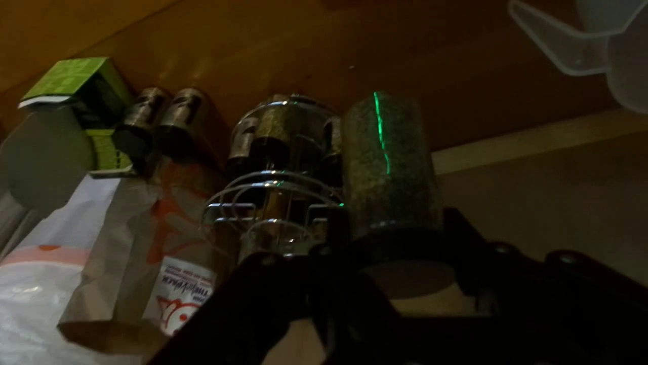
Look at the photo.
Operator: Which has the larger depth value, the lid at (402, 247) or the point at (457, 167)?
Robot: Probably the point at (457, 167).
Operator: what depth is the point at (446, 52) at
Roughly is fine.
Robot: Around 41 cm.
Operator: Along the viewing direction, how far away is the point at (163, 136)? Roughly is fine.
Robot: Looks like 43 cm.
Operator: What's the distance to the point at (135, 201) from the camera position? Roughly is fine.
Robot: Close to 47 cm.
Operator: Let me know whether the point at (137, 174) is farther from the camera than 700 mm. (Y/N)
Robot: N
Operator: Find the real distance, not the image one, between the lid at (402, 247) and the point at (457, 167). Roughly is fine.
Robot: Straight line: 39 cm.
